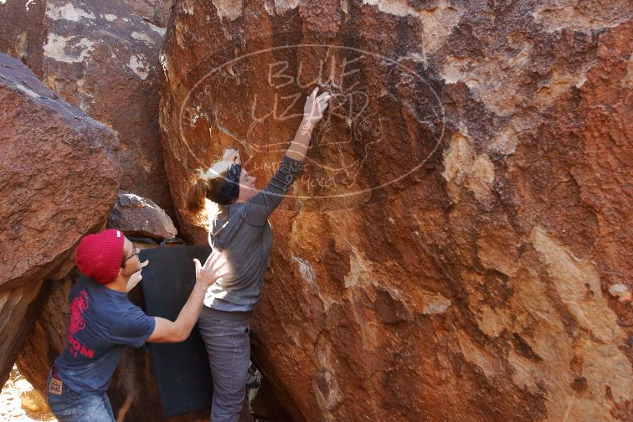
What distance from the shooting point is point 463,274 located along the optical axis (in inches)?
80.6

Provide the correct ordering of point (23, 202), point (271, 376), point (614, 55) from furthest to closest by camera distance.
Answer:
point (271, 376)
point (23, 202)
point (614, 55)

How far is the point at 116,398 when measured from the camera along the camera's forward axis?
2.62m

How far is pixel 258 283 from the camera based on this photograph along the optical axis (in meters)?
2.26

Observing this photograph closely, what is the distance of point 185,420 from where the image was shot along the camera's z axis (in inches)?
102

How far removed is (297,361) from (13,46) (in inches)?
89.3

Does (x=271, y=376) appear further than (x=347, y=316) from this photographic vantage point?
Yes

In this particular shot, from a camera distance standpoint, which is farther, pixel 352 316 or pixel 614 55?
pixel 352 316

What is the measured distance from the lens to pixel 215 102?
2600mm

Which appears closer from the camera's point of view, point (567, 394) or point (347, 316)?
point (567, 394)

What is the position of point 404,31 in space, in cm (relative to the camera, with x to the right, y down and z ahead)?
(30, -61, 202)

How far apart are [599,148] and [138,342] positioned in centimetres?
152

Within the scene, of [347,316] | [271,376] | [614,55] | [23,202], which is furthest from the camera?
[271,376]

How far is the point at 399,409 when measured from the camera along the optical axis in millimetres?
2304

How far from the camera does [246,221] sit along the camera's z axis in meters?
2.09

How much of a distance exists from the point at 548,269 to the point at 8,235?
1769 millimetres

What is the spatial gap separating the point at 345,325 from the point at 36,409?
331 cm

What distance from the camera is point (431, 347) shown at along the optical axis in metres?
2.18

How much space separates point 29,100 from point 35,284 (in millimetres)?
743

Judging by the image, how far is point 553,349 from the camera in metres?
1.91

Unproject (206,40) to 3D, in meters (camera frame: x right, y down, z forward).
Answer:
(-0.47, -0.72, 2.53)

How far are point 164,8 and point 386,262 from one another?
2.39 meters

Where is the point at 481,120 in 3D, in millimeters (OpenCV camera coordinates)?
(527, -290, 1904)
